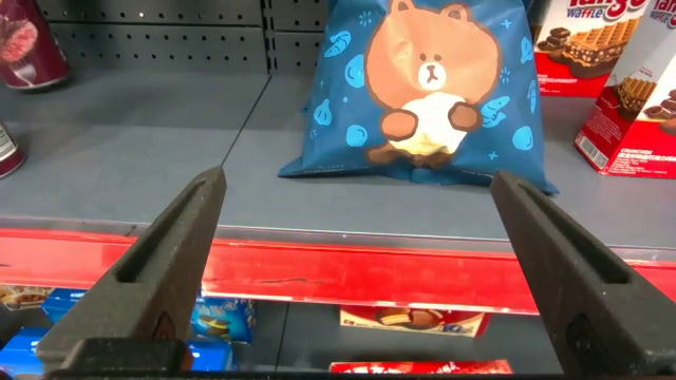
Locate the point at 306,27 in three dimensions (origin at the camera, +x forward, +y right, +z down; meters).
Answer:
(0.439, -0.039, -0.209)

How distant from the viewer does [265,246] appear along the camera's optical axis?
23.0 centimetres

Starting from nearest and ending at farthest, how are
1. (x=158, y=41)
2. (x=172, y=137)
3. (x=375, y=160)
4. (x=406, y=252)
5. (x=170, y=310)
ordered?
(x=170, y=310) < (x=406, y=252) < (x=375, y=160) < (x=172, y=137) < (x=158, y=41)

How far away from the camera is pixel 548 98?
408mm

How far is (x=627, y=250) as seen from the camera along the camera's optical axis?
0.739 feet

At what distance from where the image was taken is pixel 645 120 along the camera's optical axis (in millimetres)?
259

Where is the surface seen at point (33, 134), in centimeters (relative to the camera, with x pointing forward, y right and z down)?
(33.5, -29.9, -5.5)

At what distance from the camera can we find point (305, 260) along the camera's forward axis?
0.759 feet

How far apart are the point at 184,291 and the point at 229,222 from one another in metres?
0.16

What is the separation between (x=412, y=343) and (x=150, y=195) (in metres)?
0.53

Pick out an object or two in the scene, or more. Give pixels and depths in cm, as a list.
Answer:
- bear bag [423,95]: 23.5 cm

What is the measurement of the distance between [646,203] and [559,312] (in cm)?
25.5

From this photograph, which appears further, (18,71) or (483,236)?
(18,71)

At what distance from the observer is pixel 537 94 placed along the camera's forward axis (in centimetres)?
24.6

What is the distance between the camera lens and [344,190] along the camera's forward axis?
0.884ft

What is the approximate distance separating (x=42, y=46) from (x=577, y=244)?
0.52 m

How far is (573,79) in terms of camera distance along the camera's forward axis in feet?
1.29

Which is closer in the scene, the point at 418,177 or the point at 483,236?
the point at 483,236
